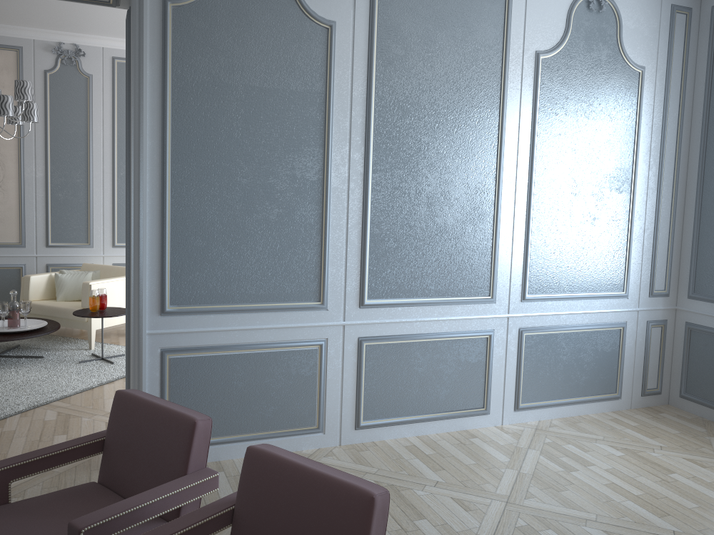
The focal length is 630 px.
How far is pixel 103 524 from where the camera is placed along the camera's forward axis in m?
1.66

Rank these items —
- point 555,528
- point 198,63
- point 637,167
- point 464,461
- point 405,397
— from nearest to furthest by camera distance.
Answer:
point 555,528 → point 198,63 → point 464,461 → point 405,397 → point 637,167

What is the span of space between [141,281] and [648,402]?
130 inches

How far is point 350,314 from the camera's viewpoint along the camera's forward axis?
3.32 meters

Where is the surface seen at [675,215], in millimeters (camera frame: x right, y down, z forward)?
(2061, -336, 4087)

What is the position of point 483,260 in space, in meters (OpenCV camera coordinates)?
(0.72, -0.04, 3.59)

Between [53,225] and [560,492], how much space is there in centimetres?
514

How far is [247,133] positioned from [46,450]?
1.63 m

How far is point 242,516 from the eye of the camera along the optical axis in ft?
5.65

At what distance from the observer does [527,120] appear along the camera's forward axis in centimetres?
359

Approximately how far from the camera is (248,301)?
311 cm

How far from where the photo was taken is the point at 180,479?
75.0 inches

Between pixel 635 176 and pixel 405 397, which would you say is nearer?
pixel 405 397

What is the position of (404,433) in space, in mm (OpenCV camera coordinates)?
(263, 920, 3529)

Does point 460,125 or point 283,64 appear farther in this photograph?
point 460,125

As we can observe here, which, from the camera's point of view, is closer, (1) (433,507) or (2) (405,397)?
(1) (433,507)

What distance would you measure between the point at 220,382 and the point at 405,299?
106 centimetres

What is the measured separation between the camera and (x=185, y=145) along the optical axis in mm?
2911

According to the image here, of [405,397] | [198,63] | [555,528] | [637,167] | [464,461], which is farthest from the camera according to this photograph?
[637,167]

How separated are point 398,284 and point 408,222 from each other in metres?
0.34

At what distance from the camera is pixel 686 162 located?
4.10 meters

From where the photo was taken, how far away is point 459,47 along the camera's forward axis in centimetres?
338

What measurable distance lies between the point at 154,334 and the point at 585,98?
276cm
